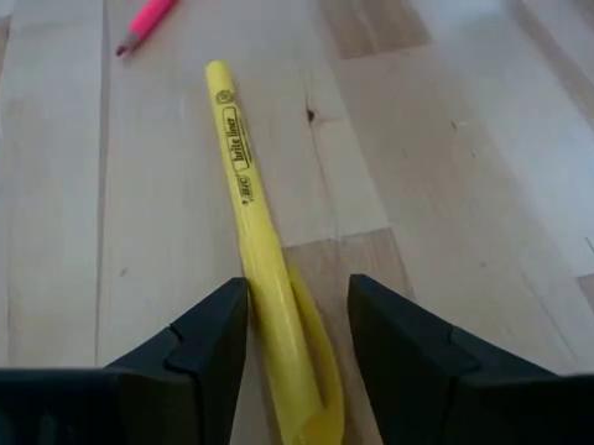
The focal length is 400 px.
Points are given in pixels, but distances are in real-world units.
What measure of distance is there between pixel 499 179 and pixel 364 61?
68 mm

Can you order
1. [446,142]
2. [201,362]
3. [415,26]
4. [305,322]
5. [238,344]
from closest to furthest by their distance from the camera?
[201,362], [238,344], [305,322], [446,142], [415,26]

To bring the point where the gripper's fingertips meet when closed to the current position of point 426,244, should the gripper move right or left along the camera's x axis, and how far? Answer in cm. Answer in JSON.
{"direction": "right", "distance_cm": 3.7}

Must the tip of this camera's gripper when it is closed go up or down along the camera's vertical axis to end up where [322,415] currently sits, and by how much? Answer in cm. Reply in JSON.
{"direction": "down", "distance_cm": 2.7}

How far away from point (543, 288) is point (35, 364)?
143 mm

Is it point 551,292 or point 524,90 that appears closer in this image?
point 551,292

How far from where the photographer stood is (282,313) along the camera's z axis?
10.5cm

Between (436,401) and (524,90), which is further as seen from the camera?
(524,90)

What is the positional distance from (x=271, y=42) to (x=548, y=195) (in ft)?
0.379

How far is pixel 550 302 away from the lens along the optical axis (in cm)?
11.4

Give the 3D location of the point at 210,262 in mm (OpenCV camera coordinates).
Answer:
(-26, 12, 119)

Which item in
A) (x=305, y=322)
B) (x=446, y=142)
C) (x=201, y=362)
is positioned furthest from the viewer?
(x=446, y=142)

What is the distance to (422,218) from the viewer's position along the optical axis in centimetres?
12.6

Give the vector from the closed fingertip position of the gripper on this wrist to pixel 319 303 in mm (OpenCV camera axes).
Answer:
(5, 3, 3)

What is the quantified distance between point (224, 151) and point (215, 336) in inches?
3.10

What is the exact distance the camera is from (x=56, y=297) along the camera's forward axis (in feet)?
0.373

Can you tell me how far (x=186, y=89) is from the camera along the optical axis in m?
0.153

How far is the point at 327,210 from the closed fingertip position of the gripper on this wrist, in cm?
3.1

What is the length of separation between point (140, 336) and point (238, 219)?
0.044 m

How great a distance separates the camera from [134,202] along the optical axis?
12.9 cm

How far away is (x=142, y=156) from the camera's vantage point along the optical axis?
0.452 feet

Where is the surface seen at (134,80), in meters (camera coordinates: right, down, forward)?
(-0.065, -0.057, 0.156)

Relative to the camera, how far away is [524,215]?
0.126 meters

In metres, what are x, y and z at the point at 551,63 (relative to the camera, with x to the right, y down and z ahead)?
(0.094, -0.059, 0.157)

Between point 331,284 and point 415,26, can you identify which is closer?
point 331,284

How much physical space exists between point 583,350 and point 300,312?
0.073 metres

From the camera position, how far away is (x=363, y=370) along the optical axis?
9.5 cm
